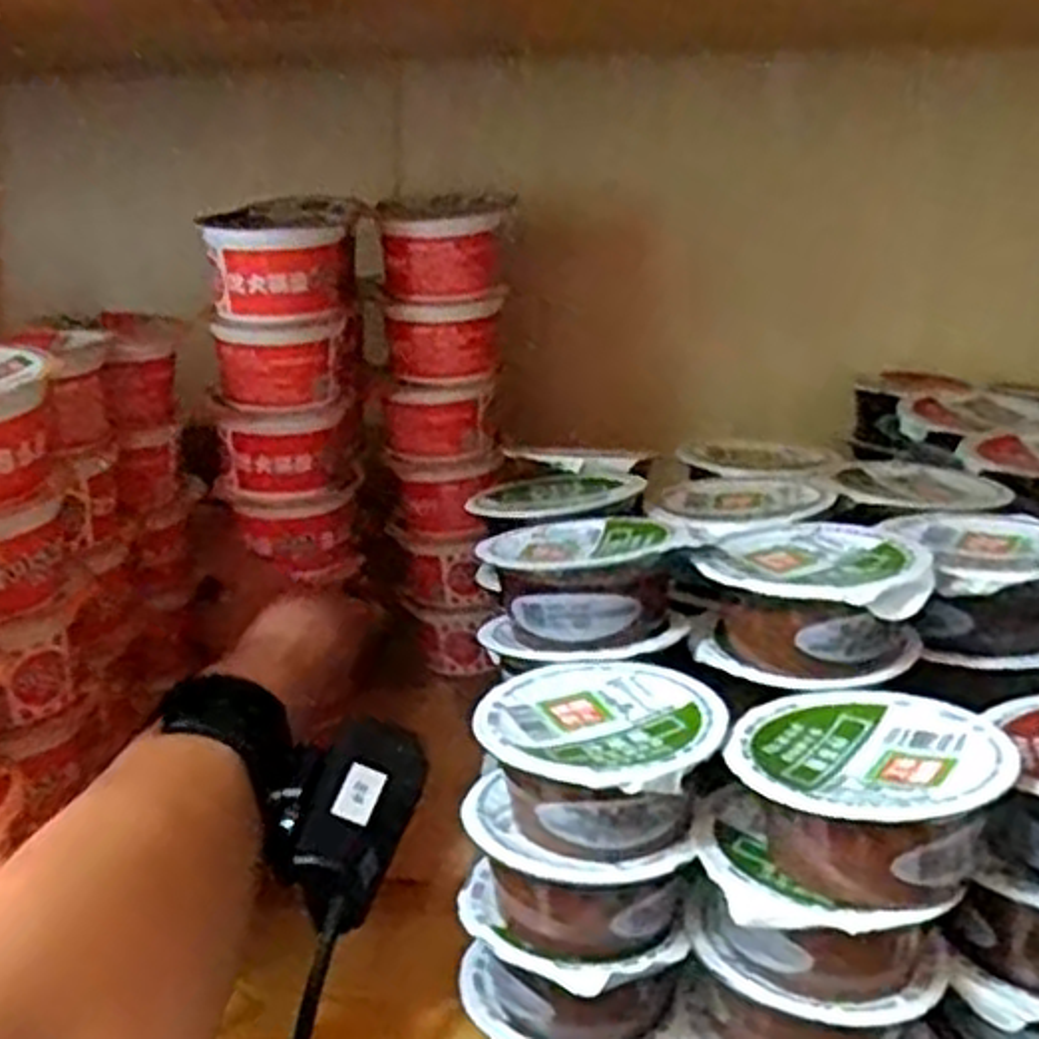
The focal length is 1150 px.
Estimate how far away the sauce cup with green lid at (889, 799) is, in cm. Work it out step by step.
Edge pixels: (723, 761), (1020, 761)
Actual size ≈ 7.9 cm
Apparent size = 1020 - 723 = 297 px
Depth = focal length · actual size / apparent size = 1150 · 7.9 / 297 = 30.6 cm
